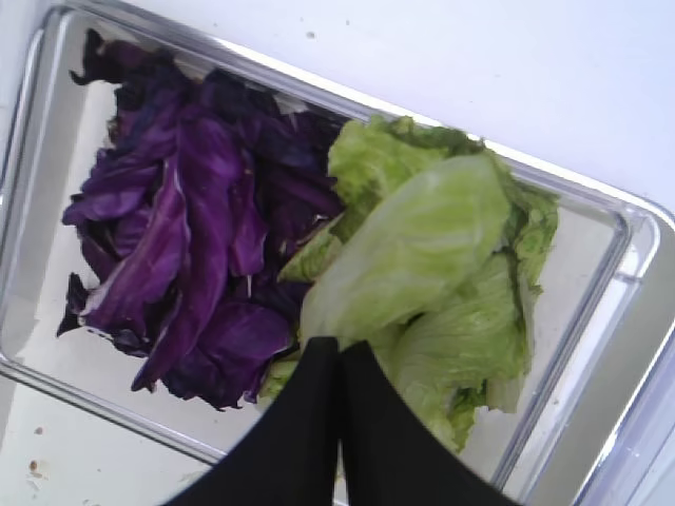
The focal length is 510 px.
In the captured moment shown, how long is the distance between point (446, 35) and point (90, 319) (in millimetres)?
177

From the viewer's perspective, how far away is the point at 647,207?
19.6 cm

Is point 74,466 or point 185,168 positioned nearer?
point 185,168

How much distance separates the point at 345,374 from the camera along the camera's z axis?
0.098 metres

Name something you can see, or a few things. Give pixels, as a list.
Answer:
- pale green lettuce leaf (417, 242)

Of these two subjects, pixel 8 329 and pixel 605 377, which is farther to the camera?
pixel 8 329

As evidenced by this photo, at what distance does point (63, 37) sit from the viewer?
212mm

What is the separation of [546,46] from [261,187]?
0.118 m

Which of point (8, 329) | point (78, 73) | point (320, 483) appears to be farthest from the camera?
point (8, 329)

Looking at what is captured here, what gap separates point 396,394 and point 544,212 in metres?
0.118

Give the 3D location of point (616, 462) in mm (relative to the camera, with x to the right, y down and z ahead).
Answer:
(116, 94, 217)

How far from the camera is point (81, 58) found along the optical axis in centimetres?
18.1

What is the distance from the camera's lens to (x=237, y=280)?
0.665 ft

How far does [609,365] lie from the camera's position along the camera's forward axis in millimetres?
210

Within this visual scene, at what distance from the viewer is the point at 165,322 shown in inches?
7.80

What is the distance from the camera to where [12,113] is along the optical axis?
0.219 metres

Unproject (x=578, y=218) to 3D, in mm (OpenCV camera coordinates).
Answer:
(92, -7, 200)

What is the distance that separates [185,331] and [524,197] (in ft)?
0.444
